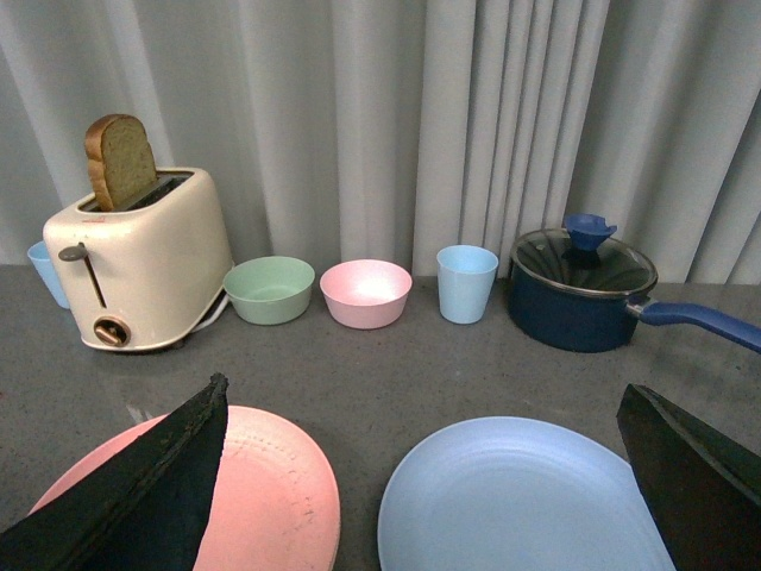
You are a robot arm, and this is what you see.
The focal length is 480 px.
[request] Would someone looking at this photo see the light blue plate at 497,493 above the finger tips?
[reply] No.
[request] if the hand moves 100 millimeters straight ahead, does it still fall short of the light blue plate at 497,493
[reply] yes
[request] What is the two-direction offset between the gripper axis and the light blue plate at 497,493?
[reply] The gripper should go 88 millimeters to the right and 270 millimeters down.
